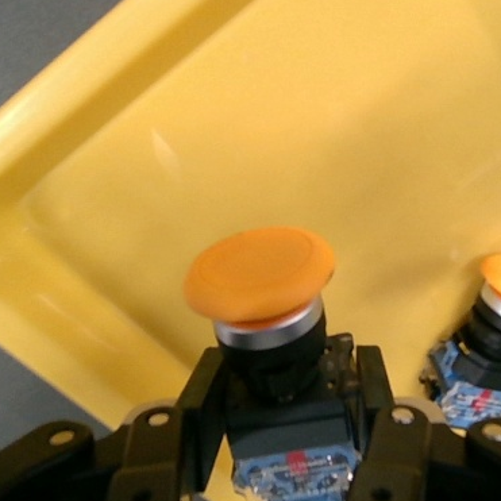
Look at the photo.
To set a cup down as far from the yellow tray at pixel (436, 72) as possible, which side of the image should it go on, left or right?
left
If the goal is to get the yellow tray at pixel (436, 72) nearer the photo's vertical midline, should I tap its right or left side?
right
